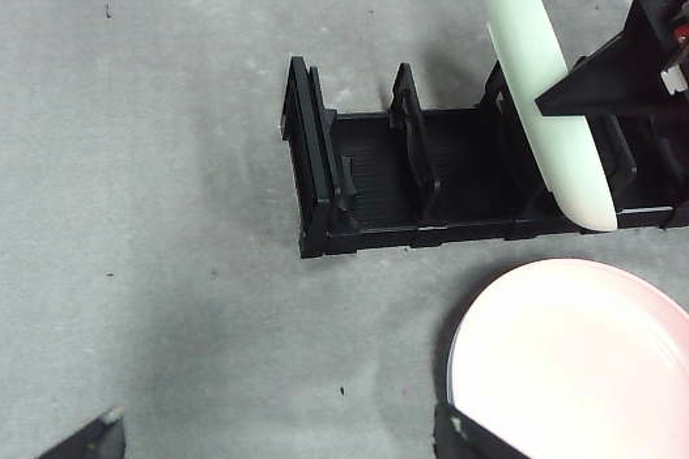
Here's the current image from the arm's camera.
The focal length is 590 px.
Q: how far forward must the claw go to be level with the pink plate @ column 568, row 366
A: 26.8 centimeters
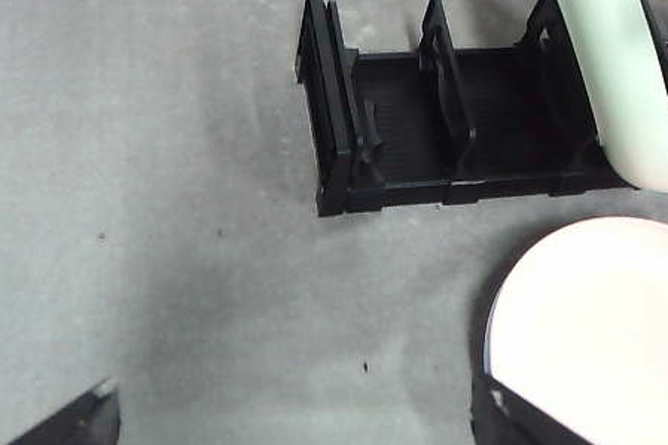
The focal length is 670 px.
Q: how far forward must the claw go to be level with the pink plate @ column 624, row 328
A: 27.2 centimeters
